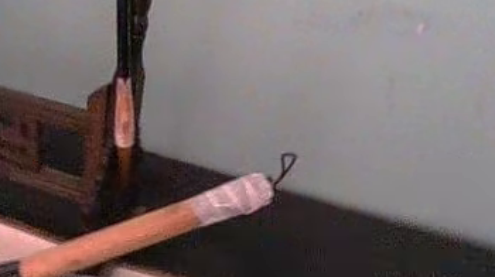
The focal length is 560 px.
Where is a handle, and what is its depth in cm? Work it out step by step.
Position in the image: (242, 195)
Opposite edges: (20, 271), (271, 186)
Size in the image = sqrt((271 - 20)**2 + (271 - 186)**2) = 265 px
Real size ~ 11.4 cm
Depth = focal length * real size / size in the image = 560 * 11.4 / 265 = 24.1 cm
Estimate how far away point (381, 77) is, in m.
0.41
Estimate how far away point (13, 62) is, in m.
0.51
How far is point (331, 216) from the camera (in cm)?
44.0
